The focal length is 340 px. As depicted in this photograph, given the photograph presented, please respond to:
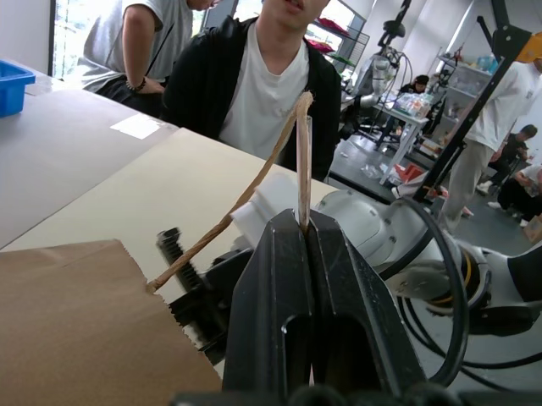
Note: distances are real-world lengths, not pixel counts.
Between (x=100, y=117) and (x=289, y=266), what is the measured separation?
0.642 m

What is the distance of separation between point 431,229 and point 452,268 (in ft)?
0.104

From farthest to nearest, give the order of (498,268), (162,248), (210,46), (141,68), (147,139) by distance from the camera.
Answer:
(141,68) > (210,46) > (147,139) > (498,268) > (162,248)

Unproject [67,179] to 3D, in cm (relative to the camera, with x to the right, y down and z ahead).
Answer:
(-25.2, -3.0, 41.3)

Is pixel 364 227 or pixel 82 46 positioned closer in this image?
pixel 364 227

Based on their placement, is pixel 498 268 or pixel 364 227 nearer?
pixel 364 227

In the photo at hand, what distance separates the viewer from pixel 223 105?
912mm

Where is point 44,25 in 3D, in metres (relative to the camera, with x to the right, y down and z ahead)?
(-0.708, -0.562, 1.039)

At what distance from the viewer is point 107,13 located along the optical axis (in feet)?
3.903

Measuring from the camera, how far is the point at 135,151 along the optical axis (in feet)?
1.762

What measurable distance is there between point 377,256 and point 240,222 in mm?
105

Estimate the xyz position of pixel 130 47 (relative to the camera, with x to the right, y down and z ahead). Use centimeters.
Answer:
(-46.4, -52.4, 110.8)

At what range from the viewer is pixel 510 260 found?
28.9cm

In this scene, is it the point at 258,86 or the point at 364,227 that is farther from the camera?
the point at 258,86

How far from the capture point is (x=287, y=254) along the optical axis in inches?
2.74

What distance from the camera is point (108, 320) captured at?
0.413ft

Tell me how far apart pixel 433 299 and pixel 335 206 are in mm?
115

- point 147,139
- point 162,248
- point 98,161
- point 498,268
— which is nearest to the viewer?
point 162,248

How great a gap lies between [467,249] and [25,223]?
0.411 meters

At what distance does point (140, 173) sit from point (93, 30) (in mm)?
1073

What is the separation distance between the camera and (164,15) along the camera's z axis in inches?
50.91

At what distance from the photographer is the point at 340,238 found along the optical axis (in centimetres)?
7.5

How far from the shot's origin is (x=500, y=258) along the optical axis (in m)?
0.289
